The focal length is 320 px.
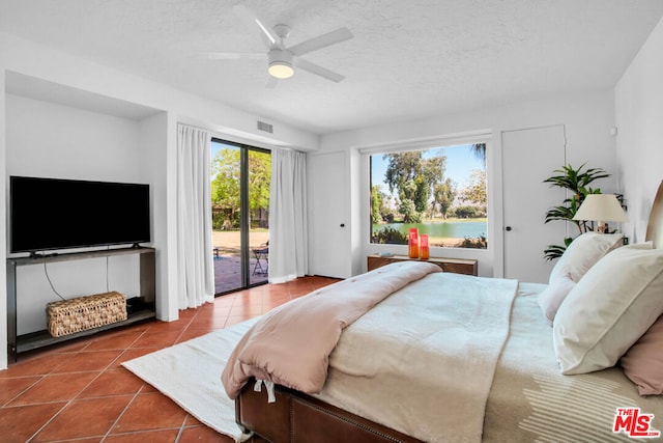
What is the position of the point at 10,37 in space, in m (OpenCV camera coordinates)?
(-2.44, -1.40, 2.45)

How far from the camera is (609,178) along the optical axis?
3646mm

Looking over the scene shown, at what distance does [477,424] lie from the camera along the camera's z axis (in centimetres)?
106

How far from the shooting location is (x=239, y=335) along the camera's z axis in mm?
3080

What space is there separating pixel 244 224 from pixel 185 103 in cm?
191

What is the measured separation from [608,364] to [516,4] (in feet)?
7.29

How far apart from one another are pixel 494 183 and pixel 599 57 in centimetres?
170

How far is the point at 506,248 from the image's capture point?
13.9 feet

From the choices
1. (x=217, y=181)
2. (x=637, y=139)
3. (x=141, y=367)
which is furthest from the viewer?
(x=217, y=181)

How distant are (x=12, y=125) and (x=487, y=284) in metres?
4.31

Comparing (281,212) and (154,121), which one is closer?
(154,121)

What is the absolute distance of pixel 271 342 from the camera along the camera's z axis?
150 centimetres

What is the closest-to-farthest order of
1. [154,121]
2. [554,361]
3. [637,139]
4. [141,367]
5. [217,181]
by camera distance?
[554,361], [141,367], [637,139], [154,121], [217,181]

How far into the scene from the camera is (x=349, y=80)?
11.0 ft

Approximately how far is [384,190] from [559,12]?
11.3ft

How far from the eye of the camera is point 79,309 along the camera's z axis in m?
2.96

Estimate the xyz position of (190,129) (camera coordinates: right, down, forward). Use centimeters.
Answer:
(-178, -116, 404)

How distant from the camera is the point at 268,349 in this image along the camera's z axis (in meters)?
1.48

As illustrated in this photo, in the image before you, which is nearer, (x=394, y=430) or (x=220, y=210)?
(x=394, y=430)

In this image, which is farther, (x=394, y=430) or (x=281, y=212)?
(x=281, y=212)

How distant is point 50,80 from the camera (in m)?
2.66

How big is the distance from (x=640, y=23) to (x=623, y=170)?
158 centimetres

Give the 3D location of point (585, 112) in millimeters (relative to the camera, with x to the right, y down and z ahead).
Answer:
(2962, -1267, 3750)
